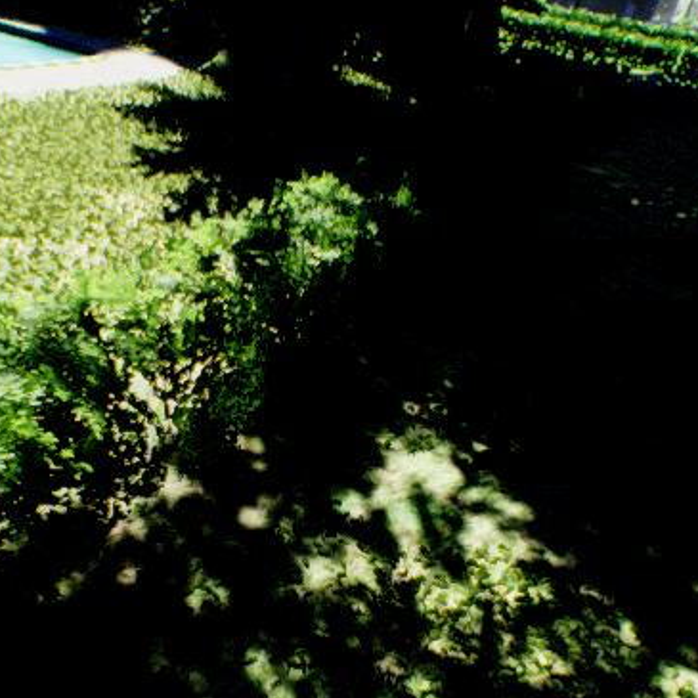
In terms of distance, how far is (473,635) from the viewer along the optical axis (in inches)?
172

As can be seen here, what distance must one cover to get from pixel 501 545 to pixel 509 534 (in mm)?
289

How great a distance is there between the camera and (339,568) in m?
4.78

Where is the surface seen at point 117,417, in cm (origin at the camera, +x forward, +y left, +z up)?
(390, 153, -47)

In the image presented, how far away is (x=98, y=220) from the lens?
402 inches

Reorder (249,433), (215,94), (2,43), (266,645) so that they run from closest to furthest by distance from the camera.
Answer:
(266,645) → (249,433) → (215,94) → (2,43)

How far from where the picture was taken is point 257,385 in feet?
18.1

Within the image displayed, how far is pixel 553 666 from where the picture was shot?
4222 millimetres

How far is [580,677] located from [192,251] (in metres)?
4.60

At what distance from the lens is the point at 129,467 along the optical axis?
418cm

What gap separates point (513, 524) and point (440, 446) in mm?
1224

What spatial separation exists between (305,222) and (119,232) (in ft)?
16.0

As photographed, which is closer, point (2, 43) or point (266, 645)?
point (266, 645)

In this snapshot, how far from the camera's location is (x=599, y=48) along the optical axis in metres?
52.1

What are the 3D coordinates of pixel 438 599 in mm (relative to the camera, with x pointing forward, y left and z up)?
(4585, -700, -1972)

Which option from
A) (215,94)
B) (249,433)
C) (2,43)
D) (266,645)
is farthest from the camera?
(2,43)

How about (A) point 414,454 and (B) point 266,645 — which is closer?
(B) point 266,645

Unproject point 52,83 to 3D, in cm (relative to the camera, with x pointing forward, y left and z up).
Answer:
(1778, 827, 716)

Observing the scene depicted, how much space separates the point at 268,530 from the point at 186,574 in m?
0.83

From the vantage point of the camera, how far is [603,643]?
174 inches

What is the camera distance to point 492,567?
4.98 metres

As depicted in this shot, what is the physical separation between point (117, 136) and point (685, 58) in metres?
48.6

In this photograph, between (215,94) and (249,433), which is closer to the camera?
(249,433)
